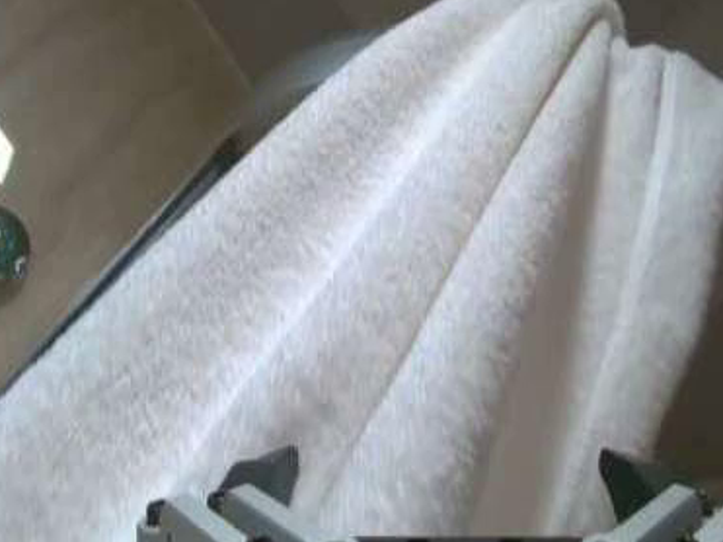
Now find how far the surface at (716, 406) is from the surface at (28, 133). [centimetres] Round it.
109 cm
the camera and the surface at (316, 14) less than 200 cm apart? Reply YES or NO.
YES
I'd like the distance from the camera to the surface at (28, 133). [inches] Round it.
38 in
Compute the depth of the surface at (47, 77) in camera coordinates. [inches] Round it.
39 in
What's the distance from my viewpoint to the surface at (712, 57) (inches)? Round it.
28 in
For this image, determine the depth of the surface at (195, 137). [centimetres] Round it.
110 cm
